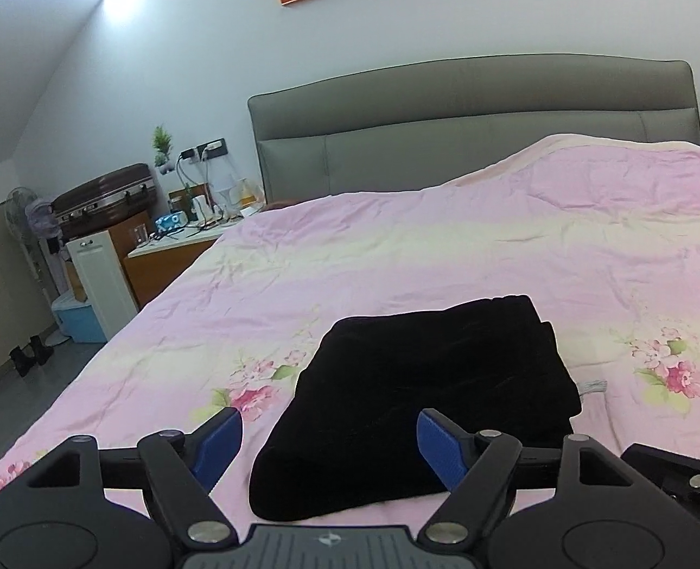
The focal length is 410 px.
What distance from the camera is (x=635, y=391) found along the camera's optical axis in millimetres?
405

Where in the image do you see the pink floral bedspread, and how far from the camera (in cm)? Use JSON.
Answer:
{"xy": [490, 260], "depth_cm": 79.1}

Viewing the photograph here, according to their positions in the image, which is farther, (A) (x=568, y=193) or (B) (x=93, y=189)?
(B) (x=93, y=189)

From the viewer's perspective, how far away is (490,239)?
34.86 inches

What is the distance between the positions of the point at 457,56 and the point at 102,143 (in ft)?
6.586

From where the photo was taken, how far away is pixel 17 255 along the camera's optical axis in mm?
2242

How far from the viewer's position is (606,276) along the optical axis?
0.651 m

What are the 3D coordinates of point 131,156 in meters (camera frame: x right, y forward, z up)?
(-1.255, 1.996, 0.772)

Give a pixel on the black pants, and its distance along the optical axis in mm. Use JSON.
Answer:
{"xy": [414, 396], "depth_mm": 415}

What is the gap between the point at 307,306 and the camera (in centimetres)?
76.2

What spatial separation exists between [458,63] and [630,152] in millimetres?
723

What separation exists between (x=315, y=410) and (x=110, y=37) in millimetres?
2414

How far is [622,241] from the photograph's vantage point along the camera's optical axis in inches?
29.91

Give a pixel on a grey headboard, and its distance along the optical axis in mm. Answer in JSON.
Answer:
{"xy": [479, 124], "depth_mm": 1370}

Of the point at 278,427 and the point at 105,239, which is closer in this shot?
the point at 278,427

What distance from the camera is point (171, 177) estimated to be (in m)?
1.999

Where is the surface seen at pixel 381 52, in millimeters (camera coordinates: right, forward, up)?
(141, 1495, 986)

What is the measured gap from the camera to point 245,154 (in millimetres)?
1854

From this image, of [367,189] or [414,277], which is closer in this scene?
[414,277]

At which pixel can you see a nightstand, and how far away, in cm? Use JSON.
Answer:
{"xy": [165, 260], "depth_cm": 170.2}

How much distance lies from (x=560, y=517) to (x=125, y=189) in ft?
7.217
